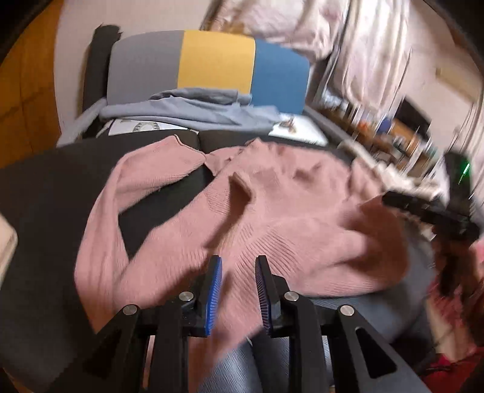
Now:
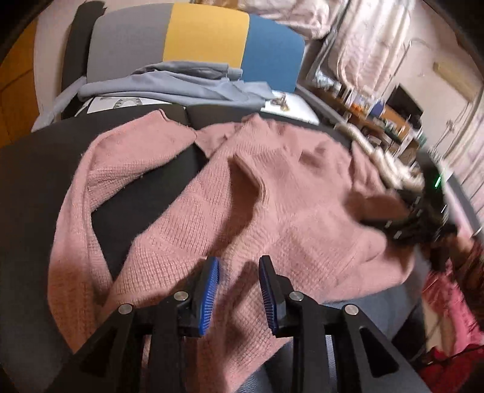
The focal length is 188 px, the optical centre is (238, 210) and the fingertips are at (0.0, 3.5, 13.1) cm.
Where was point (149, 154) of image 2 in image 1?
[166, 172]
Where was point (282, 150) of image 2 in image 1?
[277, 168]
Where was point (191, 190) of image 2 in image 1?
[198, 201]
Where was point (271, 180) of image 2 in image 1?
[263, 193]
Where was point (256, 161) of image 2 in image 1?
[252, 178]
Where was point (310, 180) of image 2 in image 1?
[300, 193]
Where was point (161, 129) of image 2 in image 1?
[176, 152]
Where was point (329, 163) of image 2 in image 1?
[321, 179]
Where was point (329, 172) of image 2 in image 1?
[320, 186]
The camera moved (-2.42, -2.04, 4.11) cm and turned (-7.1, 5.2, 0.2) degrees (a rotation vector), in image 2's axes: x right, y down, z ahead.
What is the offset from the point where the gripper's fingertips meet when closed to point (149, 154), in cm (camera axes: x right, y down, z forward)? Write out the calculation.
Match in image 1: (166, 172)
Lens distortion: too large to triangulate
Depth by eye ≈ 19.4 cm
Right of the camera ≈ -10.3 cm
Down from the camera ≈ -6.6 cm
Offset = (right, down, depth) − fingertips = (-10.3, -6.6, 19.4) − (0.0, 3.5, 13.1) = (-10.3, -10.1, 6.3) cm
Between the fingers? no
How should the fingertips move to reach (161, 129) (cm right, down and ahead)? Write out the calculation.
Match in image 1: (176, 152)
Lens distortion: too large to triangulate
Depth by eye ≈ 23.2 cm
Right of the camera ≈ -11.0 cm
Down from the camera ≈ -11.6 cm
Offset = (right, down, depth) − fingertips = (-11.0, -11.6, 23.2) − (0.0, 3.5, 13.1) = (-11.0, -15.1, 10.1) cm
Between the fingers? no
